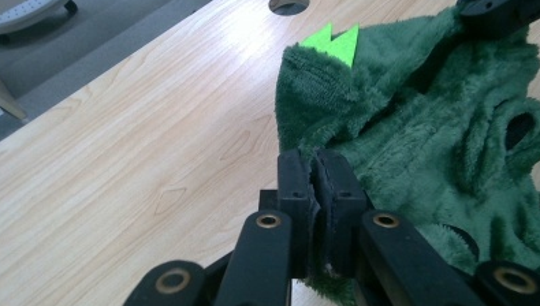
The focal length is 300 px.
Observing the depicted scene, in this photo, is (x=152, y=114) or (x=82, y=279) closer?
(x=82, y=279)

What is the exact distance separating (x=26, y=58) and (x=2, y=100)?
1.125 feet

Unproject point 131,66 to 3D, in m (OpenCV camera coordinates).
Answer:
(-0.155, -0.097, 0.337)

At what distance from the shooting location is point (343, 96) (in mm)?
115

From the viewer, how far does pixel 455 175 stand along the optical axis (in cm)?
14.2

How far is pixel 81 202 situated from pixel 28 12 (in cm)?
155.9

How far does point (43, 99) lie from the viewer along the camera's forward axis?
1.154 meters

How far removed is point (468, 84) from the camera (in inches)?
5.51

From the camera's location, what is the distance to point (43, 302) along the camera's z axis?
0.218 m

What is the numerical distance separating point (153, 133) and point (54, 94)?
3.774ft

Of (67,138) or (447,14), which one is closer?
(447,14)

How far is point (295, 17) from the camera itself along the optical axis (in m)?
0.341

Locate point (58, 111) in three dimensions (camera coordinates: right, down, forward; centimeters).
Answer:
(-22.2, -4.4, 31.5)

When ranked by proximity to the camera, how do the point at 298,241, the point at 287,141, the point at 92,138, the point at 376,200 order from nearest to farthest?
the point at 298,241, the point at 376,200, the point at 287,141, the point at 92,138

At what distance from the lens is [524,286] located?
0.052 meters

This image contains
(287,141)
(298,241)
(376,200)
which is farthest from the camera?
(287,141)

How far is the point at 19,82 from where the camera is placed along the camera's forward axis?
1.222m

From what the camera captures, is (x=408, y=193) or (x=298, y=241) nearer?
(x=298, y=241)

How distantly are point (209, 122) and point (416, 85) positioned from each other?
0.185m

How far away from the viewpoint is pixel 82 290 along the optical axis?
0.218 meters

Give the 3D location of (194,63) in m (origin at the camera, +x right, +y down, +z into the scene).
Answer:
(-0.081, -0.097, 0.325)

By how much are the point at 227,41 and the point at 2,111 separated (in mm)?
1169

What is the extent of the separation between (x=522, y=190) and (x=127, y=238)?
264 mm
